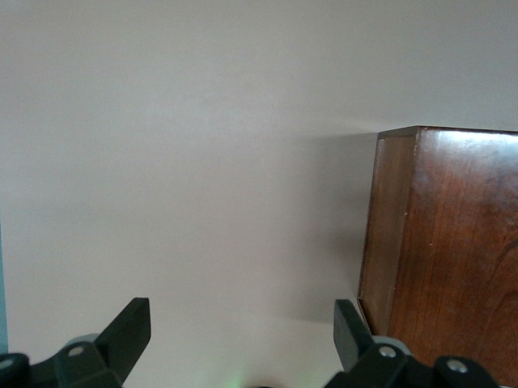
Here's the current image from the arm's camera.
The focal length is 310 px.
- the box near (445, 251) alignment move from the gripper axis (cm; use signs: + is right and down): (25, 3)
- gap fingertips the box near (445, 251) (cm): 35
